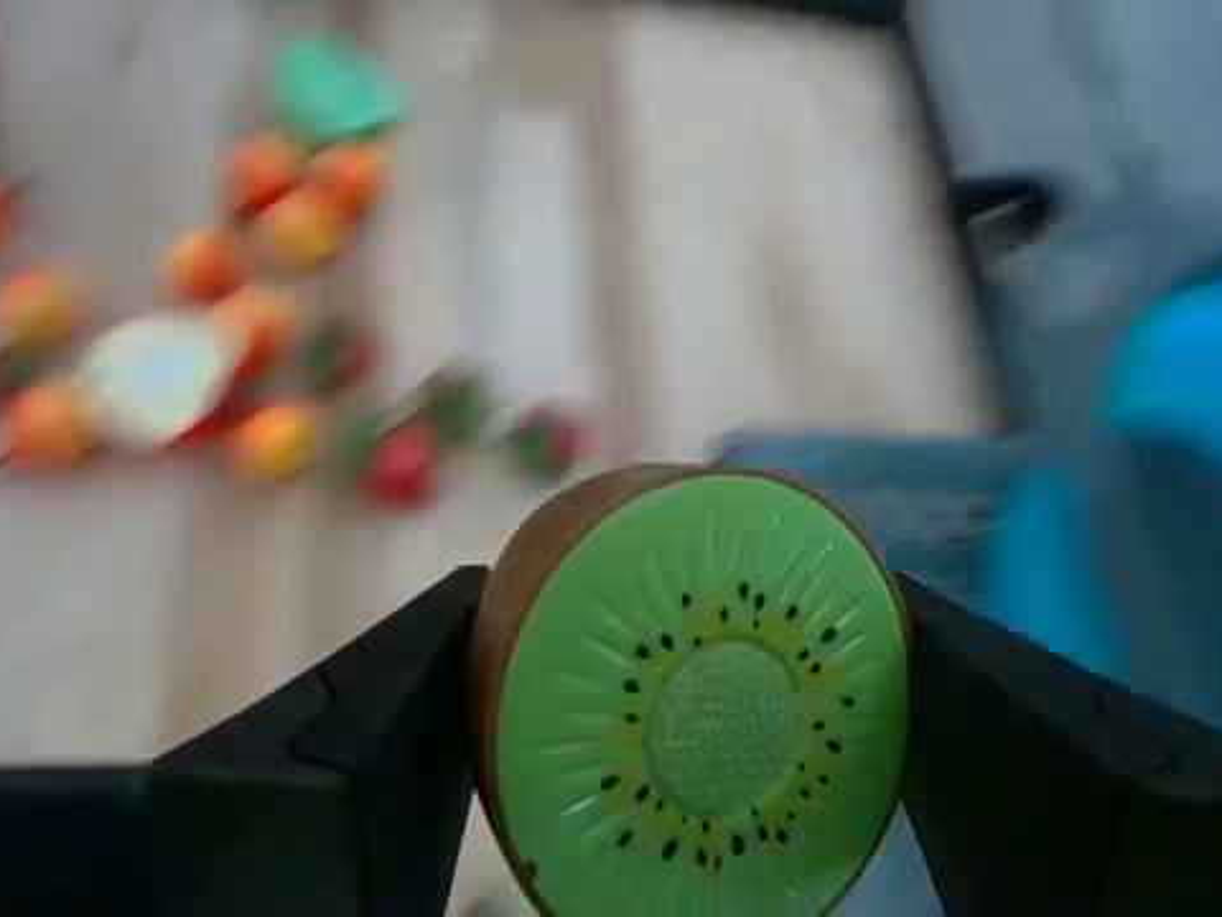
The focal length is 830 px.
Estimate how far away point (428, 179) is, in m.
0.420
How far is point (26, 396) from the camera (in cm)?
30.7
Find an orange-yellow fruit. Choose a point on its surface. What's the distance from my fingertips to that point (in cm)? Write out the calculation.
Where the fingertips would meet: at (682, 601), depth: about 10.9 cm
Orange-yellow fruit: at (276, 436), depth: about 32.5 cm
Forward = object depth - fingertip depth = 32.5 - 10.9 = 21.6 cm
Right of the fingertips: about -13.9 cm
Down from the fingertips: about -2.8 cm
Straight-line distance = sqrt(forward^2 + right^2 + down^2) = sqrt(21.6^2 + (-13.9)^2 + (-2.8)^2) = 25.8 cm
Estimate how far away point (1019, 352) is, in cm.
47.2
